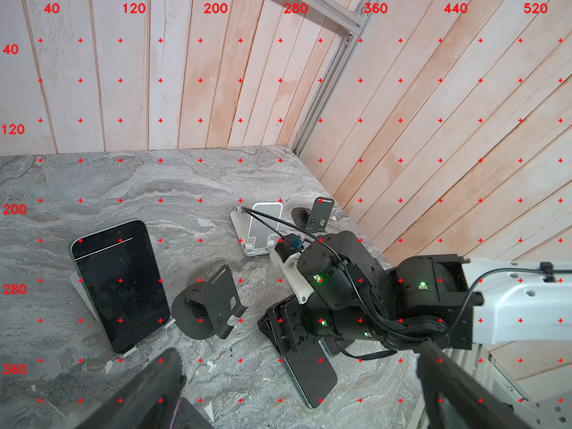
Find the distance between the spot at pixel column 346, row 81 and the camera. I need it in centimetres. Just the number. 72.1
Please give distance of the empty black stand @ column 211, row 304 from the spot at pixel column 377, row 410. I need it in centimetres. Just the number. 32.5
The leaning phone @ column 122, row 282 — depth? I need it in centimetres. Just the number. 28.6
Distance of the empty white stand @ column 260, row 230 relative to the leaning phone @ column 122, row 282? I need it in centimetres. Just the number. 23.4
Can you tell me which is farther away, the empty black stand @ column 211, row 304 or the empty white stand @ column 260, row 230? empty white stand
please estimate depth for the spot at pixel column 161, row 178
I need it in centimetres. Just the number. 52.0
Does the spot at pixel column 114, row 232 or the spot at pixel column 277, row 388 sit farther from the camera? spot at pixel column 277, row 388
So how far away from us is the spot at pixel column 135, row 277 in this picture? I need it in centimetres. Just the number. 29.5
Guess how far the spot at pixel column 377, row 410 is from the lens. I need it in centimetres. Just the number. 38.6
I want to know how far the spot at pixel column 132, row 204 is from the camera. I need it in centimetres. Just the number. 45.4
